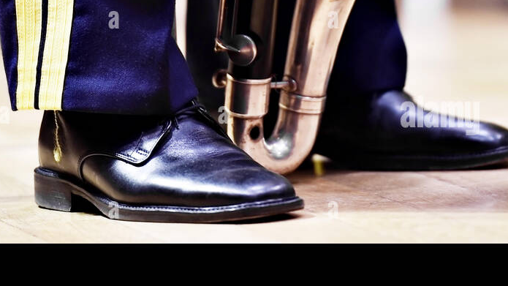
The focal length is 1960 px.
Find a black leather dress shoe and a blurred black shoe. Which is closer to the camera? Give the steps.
Black leather dress shoe: at (153, 169), depth ≈ 191.6 cm
Blurred black shoe: at (408, 137), depth ≈ 214.8 cm
Comparison: 191.6 < 214.8
Answer: black leather dress shoe
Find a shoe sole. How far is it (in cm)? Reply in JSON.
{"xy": [117, 211], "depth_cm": 192.4}
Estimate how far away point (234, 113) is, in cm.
205.8
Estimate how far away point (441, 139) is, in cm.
214.0
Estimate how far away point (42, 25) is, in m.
1.91
